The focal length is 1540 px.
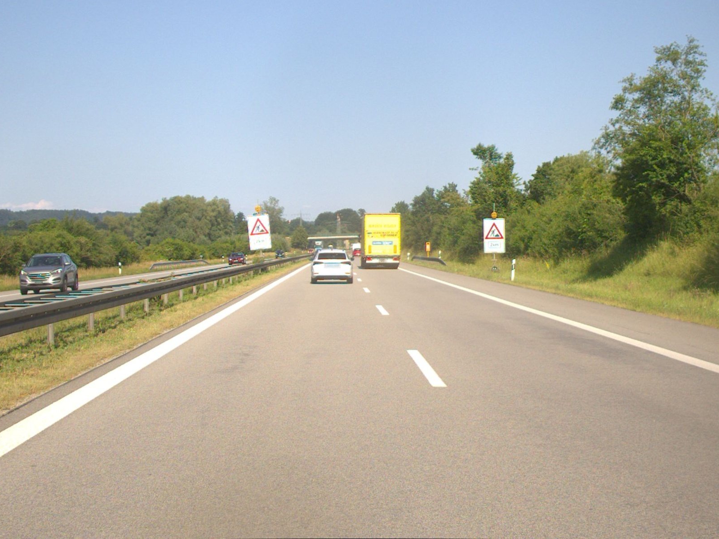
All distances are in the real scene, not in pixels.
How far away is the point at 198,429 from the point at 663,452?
3845mm

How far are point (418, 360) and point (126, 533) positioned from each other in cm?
1204

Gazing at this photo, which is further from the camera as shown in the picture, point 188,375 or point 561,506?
point 188,375

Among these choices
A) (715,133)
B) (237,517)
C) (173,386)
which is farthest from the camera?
(715,133)

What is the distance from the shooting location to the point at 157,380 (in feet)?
56.0

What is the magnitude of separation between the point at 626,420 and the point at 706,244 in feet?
130

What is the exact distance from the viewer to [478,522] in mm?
8534

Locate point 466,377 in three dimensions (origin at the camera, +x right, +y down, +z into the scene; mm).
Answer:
(1223, 1229, 17597)

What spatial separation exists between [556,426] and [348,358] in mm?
7688

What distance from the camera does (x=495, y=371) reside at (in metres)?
18.6

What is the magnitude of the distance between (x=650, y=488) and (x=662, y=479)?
44 cm

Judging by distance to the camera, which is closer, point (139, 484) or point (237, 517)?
point (237, 517)

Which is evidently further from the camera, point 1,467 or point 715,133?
point 715,133

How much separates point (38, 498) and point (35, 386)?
7.07 metres

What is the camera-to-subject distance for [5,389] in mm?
15687

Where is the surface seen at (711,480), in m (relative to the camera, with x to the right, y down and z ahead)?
(2.31, 1.37, 10.10)

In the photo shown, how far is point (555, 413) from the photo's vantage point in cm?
1398

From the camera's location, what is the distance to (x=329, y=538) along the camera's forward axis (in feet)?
26.5

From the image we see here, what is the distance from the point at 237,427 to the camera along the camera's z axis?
12803 millimetres

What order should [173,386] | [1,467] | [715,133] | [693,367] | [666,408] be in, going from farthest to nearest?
[715,133] → [693,367] → [173,386] → [666,408] → [1,467]

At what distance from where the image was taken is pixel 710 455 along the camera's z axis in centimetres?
1127

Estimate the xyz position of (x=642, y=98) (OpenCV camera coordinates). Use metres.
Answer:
(10.48, -6.29, 56.97)

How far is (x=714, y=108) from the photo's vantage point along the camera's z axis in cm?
5609
